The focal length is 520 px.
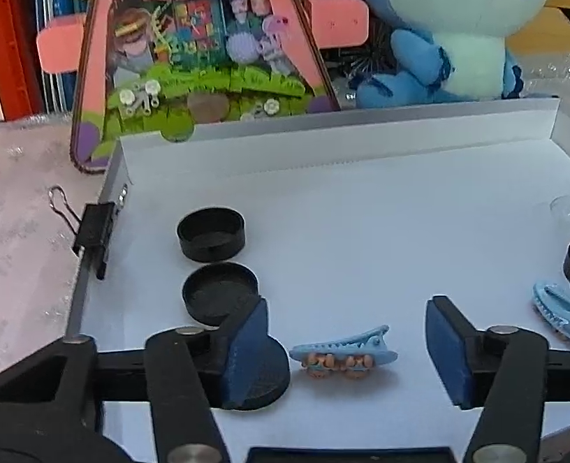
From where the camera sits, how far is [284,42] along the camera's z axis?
303mm

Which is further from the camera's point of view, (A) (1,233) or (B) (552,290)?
(A) (1,233)

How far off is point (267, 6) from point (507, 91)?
174 millimetres

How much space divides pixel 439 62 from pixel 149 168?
19.2 cm

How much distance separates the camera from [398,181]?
0.30 m

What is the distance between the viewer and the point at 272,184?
0.30m

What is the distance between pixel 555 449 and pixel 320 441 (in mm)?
80

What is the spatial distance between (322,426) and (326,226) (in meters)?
0.12

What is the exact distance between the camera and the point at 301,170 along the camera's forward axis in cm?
31.4

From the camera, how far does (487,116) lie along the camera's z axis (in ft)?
1.06

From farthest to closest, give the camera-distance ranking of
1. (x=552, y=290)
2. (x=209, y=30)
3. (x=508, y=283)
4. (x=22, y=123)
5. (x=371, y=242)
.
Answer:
(x=22, y=123) → (x=209, y=30) → (x=371, y=242) → (x=508, y=283) → (x=552, y=290)

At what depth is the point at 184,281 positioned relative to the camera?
0.754 feet

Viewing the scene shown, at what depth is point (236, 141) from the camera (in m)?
0.31

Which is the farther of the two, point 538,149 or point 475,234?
point 538,149

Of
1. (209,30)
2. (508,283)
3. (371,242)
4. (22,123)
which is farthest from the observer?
(22,123)

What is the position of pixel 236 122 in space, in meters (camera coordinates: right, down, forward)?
(-0.029, -0.064, 0.304)

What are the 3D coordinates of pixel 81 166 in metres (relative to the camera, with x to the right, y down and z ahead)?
(-0.136, -0.040, 0.327)

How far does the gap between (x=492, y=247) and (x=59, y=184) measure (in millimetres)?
262

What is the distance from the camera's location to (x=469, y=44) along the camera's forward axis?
312mm

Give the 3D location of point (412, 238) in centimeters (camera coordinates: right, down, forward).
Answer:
(6.5, 0.4, 26.1)

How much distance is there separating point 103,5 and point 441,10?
0.21 m

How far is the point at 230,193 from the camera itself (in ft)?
0.97

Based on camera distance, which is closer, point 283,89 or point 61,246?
point 61,246
